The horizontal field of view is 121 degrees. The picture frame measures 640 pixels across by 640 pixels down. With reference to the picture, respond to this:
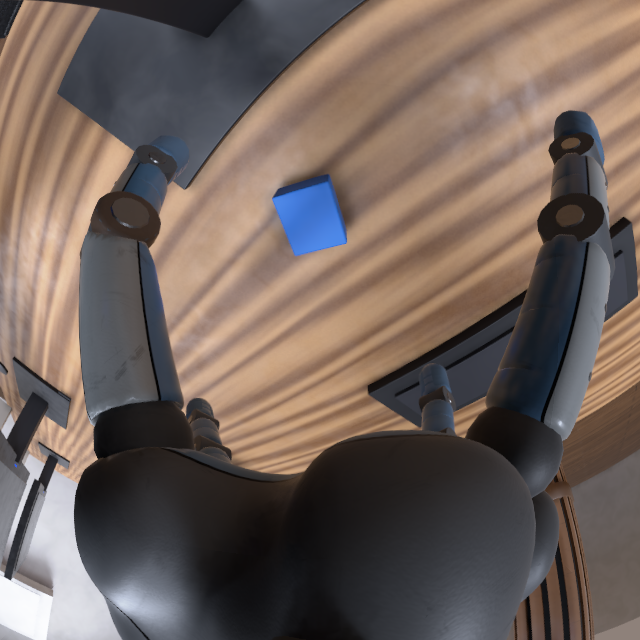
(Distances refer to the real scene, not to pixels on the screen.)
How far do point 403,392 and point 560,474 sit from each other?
59.3 cm

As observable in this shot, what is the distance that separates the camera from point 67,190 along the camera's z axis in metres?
0.248

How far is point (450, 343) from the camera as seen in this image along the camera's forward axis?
1.203 ft

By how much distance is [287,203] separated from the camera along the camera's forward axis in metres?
0.240

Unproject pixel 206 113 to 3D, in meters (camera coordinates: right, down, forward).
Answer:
(-0.095, -0.173, 0.202)

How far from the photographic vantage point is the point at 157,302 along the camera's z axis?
68mm

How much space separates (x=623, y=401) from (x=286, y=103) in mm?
3655

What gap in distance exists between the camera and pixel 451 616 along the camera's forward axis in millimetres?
18

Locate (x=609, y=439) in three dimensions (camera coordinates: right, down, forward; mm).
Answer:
(3866, 1596, 2514)

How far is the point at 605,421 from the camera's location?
6.990ft

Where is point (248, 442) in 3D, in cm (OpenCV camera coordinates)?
(-15.2, 26.0, 59.8)

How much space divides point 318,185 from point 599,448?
16.309ft

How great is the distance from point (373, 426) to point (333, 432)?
77 mm

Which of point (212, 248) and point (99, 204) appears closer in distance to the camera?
point (99, 204)

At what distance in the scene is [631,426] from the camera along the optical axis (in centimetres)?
235.2

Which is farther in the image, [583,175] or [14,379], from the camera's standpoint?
[14,379]

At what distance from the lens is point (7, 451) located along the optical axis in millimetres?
367

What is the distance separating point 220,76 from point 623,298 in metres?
0.544

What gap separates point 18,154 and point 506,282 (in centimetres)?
63.1

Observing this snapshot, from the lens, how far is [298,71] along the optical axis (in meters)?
0.189

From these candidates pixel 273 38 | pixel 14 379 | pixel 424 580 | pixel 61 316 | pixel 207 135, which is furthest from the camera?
pixel 14 379

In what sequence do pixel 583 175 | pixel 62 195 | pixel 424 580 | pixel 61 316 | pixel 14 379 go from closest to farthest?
pixel 424 580, pixel 583 175, pixel 62 195, pixel 61 316, pixel 14 379

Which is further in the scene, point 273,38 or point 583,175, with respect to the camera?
point 273,38
